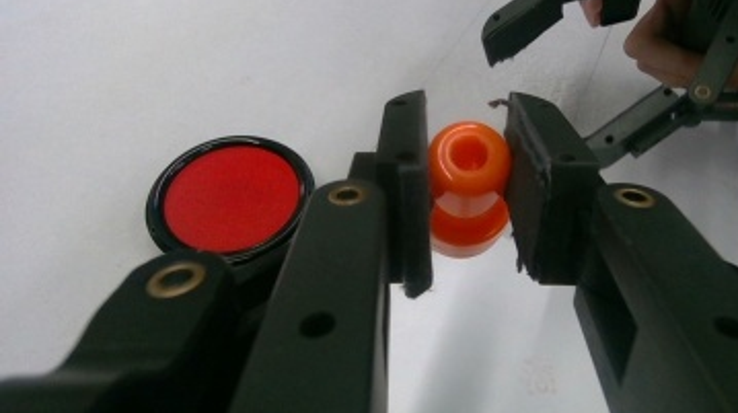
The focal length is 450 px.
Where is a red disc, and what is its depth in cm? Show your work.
Position in the image: (231, 202)
Opposite edges: (165, 200), (299, 200)
Size in pixels = 299 - 165 = 134 px
Physical size: about 5.5 cm
Distance from the camera = focal length * physical size / size in pixels = 450 * 5.5 / 134 = 18.5 cm
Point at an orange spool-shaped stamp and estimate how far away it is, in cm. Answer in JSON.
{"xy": [469, 157], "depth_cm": 10.8}
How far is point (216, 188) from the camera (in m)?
0.194
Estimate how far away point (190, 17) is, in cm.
27.8
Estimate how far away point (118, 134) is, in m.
0.217
